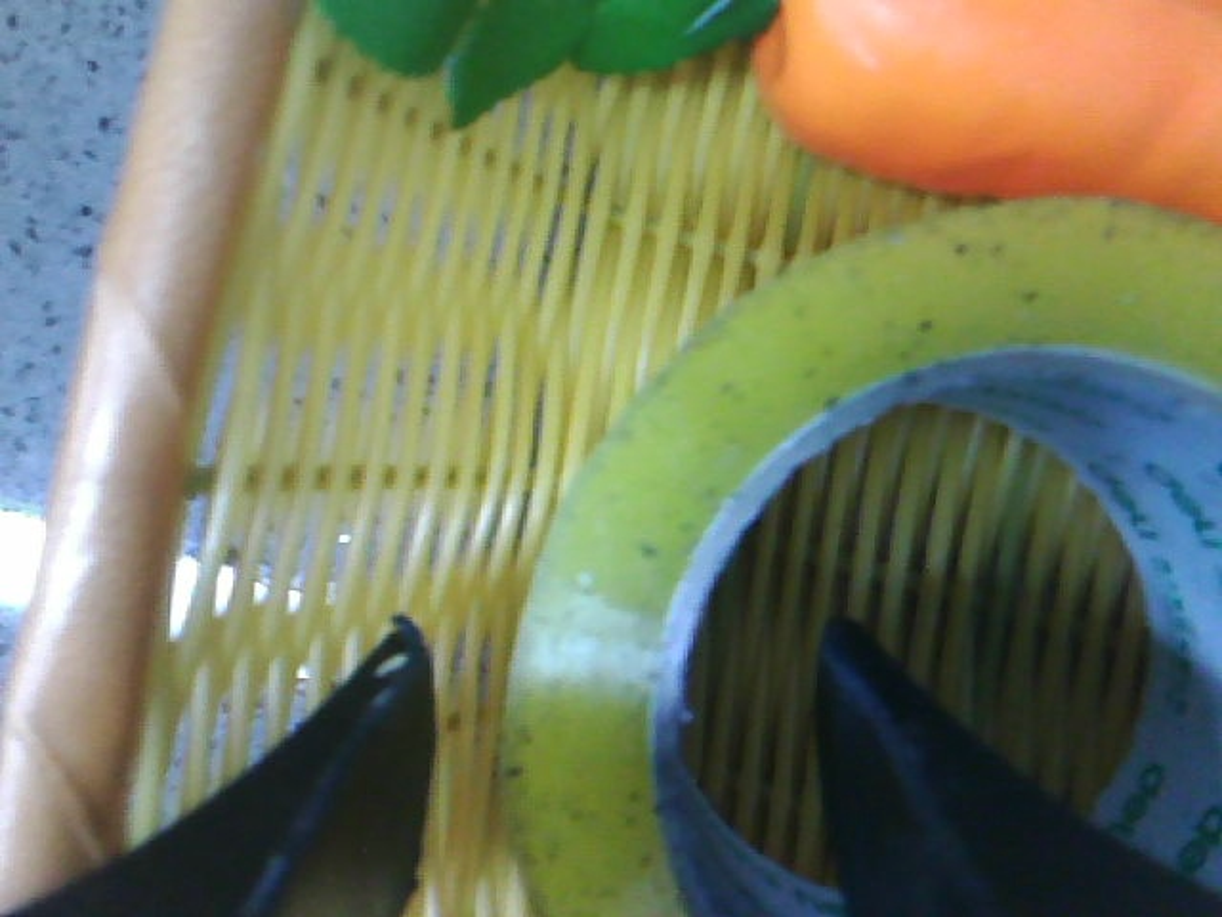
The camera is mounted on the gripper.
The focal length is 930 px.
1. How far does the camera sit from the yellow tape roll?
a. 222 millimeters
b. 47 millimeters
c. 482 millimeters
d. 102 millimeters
d. 102 millimeters
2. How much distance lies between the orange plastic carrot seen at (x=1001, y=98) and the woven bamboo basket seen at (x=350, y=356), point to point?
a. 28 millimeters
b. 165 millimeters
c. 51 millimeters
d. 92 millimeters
d. 92 millimeters
